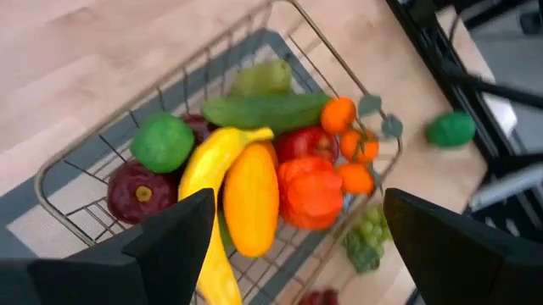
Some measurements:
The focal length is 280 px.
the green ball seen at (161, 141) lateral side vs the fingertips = left
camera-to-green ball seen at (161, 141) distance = 21 centimeters
